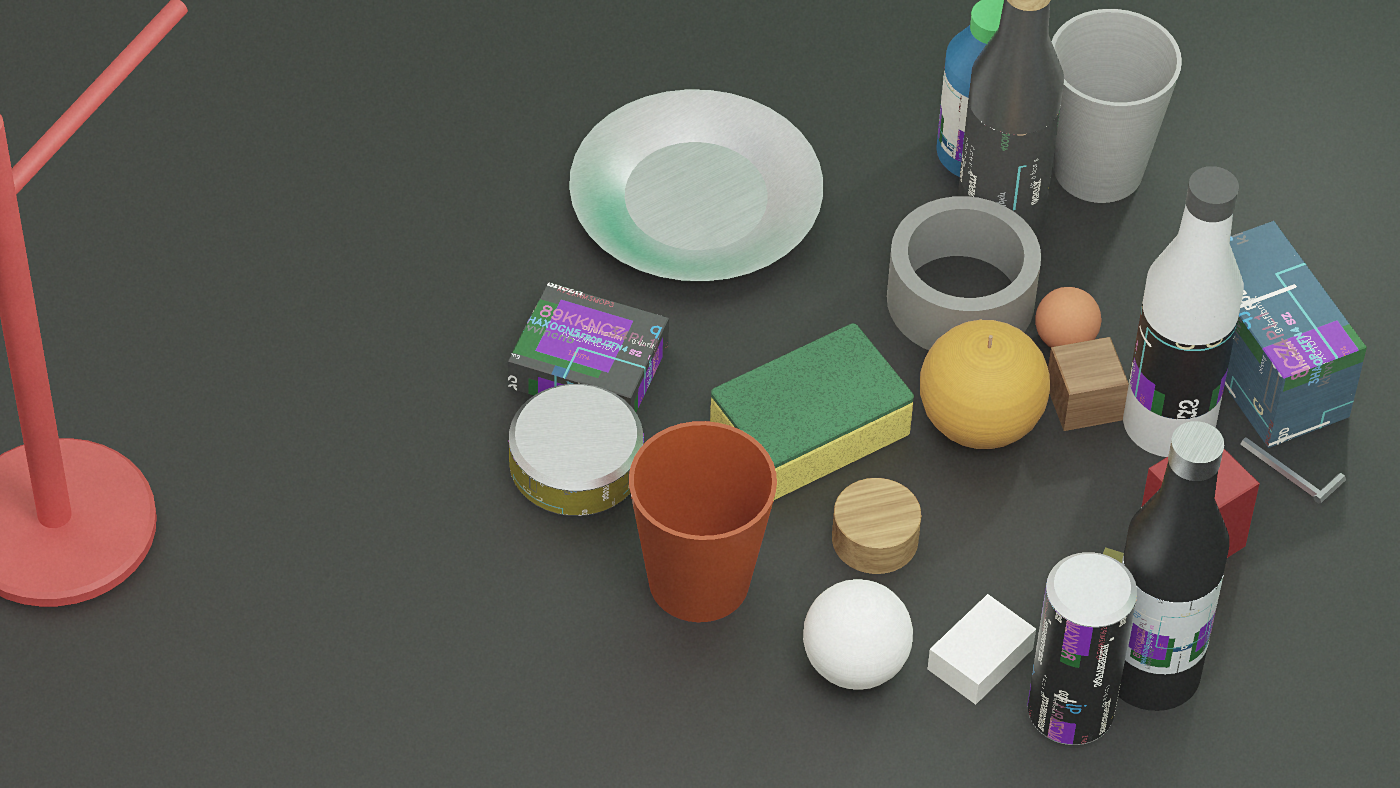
From the plate at (696, 185) to the ball at (1067, 317) it is 1 ft.
Seen from the camera, the cup at (701, 501) lies at a depth of 8 ft.
The estimated depth of the plate at (696, 185) from the camera is 9 ft.
The ball at (1067, 317) has a depth from the camera of 8 ft.
In this image, the depth of the sponge at (818, 406) is roughly 8 ft.
The estimated distance from the cup at (701, 501) to the surface at (761, 142) is 1 ft.
